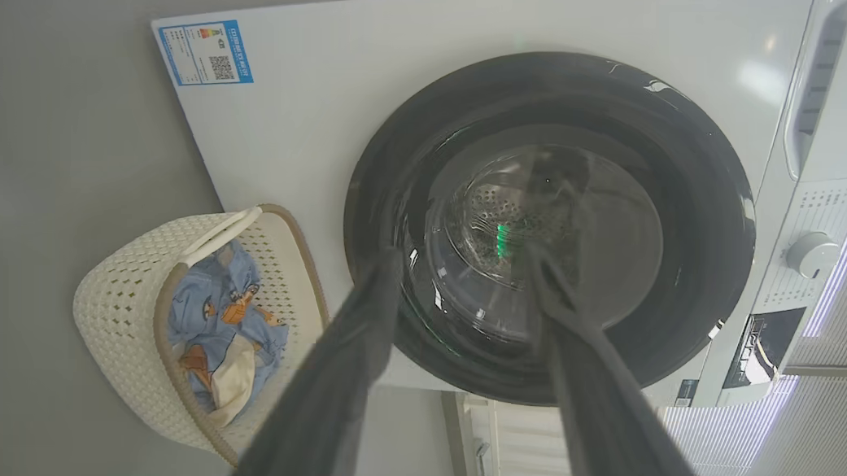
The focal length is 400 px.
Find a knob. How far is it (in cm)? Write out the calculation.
Location: (809, 254)
Opposite edges: (800, 274), (825, 234)
Apparent span = √((825 - 800)² + (274 - 234)²) = 47 px
Physical span ≈ 5.5 cm
Distance from the camera = focal length × physical span / apparent span = 400 × 5.5 / 47 = 46.8 cm
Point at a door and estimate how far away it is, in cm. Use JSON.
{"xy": [683, 144], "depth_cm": 39.3}
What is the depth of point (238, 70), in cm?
45.0
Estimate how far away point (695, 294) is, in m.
0.47
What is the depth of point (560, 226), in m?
0.54
